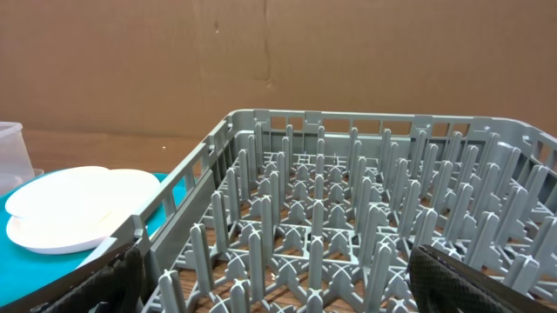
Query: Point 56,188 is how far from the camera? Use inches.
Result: 15.7
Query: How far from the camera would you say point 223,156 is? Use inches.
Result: 17.4
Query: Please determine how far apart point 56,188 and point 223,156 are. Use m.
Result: 0.239
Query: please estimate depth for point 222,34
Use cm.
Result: 56.5
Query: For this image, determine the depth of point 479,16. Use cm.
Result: 47.4
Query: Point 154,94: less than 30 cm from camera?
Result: no
